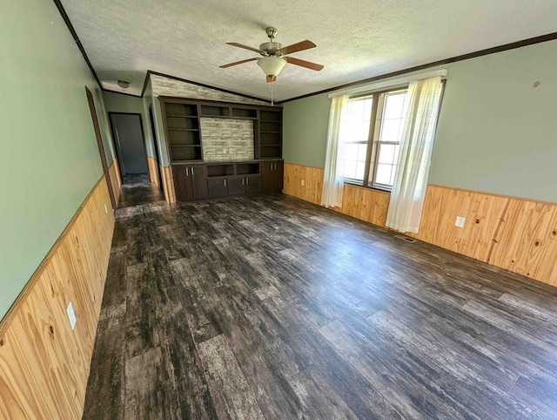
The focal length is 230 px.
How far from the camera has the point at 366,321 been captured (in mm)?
1854

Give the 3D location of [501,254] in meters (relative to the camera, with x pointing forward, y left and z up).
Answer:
(2.61, -2.54, -0.51)

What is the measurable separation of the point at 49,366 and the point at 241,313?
1.17 m

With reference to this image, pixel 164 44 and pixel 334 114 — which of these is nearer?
pixel 164 44

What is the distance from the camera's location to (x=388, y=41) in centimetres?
243

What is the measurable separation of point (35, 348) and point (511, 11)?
3.63 metres

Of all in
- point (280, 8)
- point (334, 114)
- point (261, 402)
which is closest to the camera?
point (261, 402)

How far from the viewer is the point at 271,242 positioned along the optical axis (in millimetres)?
3217

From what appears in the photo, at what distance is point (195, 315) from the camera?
1899 mm

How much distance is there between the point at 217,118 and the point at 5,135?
15.4ft

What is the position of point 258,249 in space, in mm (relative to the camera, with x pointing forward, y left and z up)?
(3018, 270, -522)

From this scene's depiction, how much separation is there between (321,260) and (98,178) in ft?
10.9

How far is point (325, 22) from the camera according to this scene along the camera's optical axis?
220 centimetres

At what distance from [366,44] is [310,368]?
3140 mm

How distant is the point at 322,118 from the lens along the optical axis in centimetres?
469

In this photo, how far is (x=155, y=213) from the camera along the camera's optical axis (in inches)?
175

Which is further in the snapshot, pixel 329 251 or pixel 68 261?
pixel 329 251

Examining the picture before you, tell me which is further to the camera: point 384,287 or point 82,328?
point 384,287

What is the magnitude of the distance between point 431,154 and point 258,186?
387cm

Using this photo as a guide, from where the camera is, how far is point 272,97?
5.36m

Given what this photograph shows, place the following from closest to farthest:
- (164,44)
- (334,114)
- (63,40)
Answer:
(63,40) < (164,44) < (334,114)

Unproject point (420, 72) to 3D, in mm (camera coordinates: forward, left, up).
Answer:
(2994, -1863, 1794)

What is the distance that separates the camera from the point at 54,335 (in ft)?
3.63
